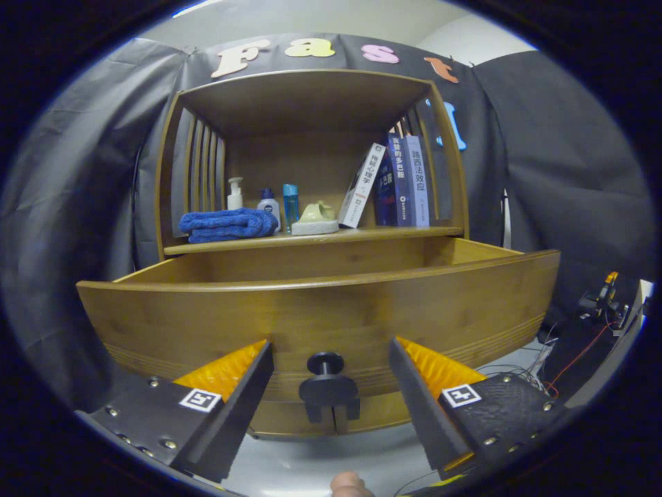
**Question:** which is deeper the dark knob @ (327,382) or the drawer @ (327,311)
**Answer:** The drawer.

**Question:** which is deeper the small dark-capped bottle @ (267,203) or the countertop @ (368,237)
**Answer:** The small dark-capped bottle.

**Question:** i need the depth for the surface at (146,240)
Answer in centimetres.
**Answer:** 59.7 cm.

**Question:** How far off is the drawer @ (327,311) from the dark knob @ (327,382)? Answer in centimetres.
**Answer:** 5.6 cm.

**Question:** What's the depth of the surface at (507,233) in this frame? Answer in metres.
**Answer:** 0.856 m.

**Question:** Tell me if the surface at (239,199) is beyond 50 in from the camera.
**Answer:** Nope.

